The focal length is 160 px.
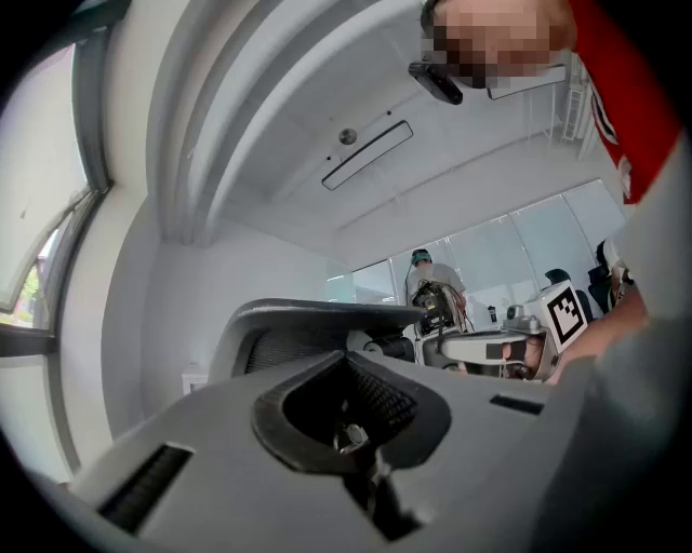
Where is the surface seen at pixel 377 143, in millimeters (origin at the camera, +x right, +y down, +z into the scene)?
(433, -1814, 1847)

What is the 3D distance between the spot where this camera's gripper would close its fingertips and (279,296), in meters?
2.40

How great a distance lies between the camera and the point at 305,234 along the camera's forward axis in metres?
3.06

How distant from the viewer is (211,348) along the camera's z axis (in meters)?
1.41

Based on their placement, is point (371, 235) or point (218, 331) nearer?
point (218, 331)

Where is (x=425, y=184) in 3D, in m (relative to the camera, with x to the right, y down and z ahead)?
(1.556, -1.801, 2.776)

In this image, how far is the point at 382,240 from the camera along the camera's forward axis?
3.25 metres

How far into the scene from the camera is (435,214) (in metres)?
2.72

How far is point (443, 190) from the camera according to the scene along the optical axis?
260.2 cm

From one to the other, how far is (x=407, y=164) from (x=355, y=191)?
106.6cm

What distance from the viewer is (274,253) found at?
95.31 inches

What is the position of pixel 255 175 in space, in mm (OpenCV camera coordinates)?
(-1500, -1668, 2259)

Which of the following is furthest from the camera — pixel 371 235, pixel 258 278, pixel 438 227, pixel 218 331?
pixel 371 235

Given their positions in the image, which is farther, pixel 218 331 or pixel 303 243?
pixel 303 243

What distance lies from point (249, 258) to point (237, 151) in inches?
61.69

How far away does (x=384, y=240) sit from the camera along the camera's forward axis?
3.23m

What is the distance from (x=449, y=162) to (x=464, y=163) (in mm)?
363

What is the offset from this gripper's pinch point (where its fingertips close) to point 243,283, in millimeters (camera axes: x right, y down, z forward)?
(-1360, 52, 1843)

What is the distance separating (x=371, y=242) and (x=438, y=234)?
1.33 metres

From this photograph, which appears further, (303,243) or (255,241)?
(303,243)

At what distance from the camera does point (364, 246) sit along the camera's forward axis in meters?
3.44

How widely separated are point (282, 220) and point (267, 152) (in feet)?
3.83

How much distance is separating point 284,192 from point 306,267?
4.706 ft

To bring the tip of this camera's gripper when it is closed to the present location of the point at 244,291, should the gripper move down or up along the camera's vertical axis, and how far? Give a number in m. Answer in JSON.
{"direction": "down", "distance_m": 0.151}

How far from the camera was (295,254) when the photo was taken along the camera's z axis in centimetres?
271.2

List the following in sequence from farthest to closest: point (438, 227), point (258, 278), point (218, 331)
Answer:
point (438, 227) → point (258, 278) → point (218, 331)

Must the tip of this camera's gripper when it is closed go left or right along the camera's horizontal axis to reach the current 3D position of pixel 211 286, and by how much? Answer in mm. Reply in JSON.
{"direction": "left", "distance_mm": 1610}
